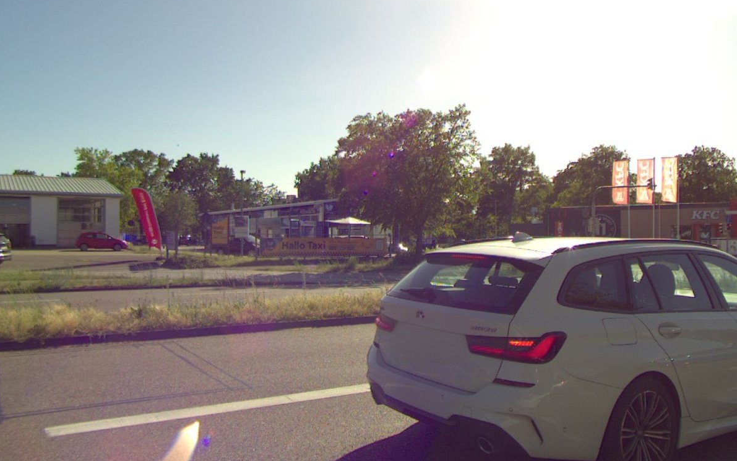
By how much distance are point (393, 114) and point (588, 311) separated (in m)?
31.6

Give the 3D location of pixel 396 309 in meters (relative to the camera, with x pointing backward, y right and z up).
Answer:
(-4.00, 0.18, -0.50)

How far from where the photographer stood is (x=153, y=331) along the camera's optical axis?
8.28 metres

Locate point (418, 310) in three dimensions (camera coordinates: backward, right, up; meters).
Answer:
(-3.84, 0.31, -0.48)

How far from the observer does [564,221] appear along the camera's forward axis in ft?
259

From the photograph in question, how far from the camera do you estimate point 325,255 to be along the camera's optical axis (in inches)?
1380

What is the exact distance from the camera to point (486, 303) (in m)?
3.60

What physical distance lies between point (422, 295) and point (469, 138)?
102 ft

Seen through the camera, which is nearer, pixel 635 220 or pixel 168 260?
pixel 168 260

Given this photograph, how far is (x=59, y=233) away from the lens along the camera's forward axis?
169 feet

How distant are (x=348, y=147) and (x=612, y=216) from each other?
55.5 m

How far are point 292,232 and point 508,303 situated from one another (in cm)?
3143

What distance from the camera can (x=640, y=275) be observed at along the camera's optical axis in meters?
4.13

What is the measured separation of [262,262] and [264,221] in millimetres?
25032

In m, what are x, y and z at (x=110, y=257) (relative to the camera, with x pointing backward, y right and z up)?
(-30.34, -13.15, -1.32)

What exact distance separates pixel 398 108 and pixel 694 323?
29.6 metres

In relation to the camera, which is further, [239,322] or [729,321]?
[239,322]

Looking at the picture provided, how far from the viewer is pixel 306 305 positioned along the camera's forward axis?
10.0 meters

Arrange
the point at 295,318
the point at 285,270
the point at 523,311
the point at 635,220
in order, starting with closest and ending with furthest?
the point at 523,311 → the point at 295,318 → the point at 285,270 → the point at 635,220

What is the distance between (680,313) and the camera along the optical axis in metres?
4.08

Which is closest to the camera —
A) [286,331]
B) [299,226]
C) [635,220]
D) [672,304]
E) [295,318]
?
[672,304]

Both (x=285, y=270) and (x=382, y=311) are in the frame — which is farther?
(x=285, y=270)

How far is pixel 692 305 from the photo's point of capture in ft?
14.4
